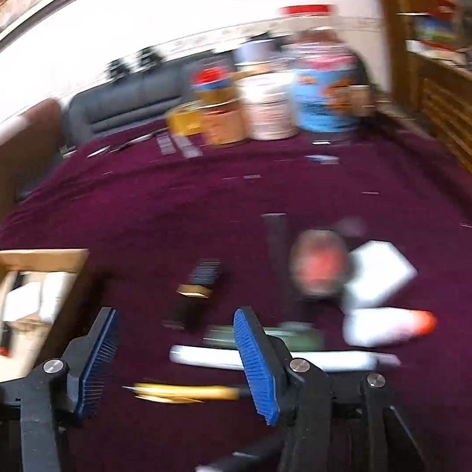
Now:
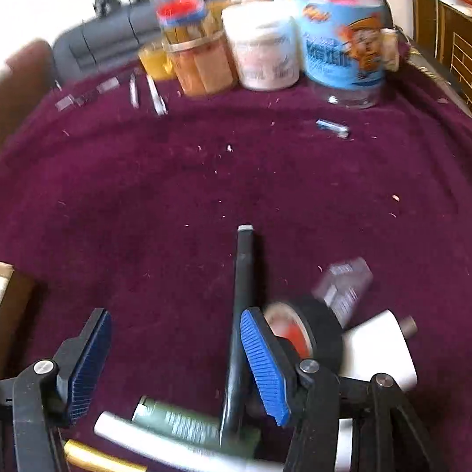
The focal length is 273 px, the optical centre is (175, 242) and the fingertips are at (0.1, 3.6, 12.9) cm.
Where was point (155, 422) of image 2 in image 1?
[226, 342]
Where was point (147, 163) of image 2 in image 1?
[188, 190]
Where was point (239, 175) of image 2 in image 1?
[261, 192]
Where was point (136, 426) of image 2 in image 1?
[209, 347]
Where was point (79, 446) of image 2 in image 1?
[150, 383]
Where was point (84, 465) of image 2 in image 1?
[159, 397]
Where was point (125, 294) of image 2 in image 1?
[183, 275]
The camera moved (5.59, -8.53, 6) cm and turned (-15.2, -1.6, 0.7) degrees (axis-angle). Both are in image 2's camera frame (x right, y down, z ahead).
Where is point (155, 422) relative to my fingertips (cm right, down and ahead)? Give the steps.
Match in image 1: (226, 342)
Lens distortion: too large to triangulate
Depth by eye ~ 14.1 cm
Right of the camera ~ -1.2 cm
Down from the camera ~ 11.1 cm
Offset = (right, down, depth) - fingertips = (-1.2, 11.1, 14.1) - (0.1, 3.6, 12.9) = (-1.3, 7.5, 1.2) cm
Between the fingers? no
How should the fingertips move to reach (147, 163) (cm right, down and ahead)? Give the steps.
Match in image 1: (188, 190)
Lens distortion: small
With the camera's turn undone = (188, 190) rotated by (15.2, 1.6, -0.7) degrees = (196, 109)
Shift in y = 109 - 163 = -54 px
Pixels from centre = 109 - 242 = -133 px
Depth = (focal length * move down - pixels from centre * move ahead) / shift = (273 * (-8.53) - (-133) * 6) / (-54) = (-2328.69 - (-798)) / (-54) = -1530.69 / (-54) = 28.3 cm
Right of the camera ~ -3.0 cm
Down from the camera ~ -8.4 cm
Offset = (right, down, depth) - fingertips = (-3.0, -8.4, 28.3) - (0.1, 3.6, 12.9) = (-3.1, -12.0, 15.4) cm
Between the fingers? no
